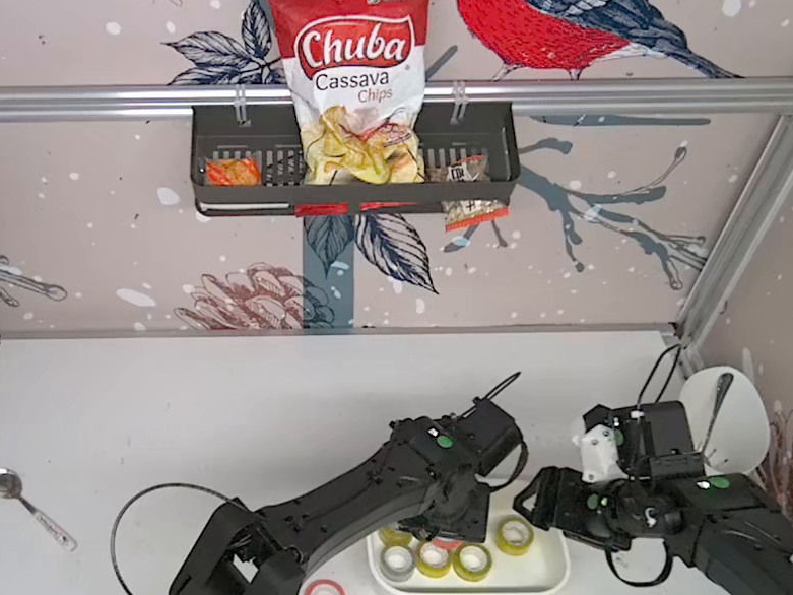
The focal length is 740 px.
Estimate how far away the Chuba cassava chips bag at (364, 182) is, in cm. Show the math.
Edge pixels: (305, 186), (424, 178)
True size ≈ 14.5 cm
Size in the image = √((424 − 305)² + (186 − 178)²) = 119 px
Distance = focal length × true size ÷ size in the image = 740 × 14.5 ÷ 119 = 90.2 cm
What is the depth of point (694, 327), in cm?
122.8
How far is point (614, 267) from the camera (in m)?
1.209
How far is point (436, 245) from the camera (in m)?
1.173
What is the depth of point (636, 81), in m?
0.960
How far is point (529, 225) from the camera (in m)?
1.151
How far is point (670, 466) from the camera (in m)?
0.663
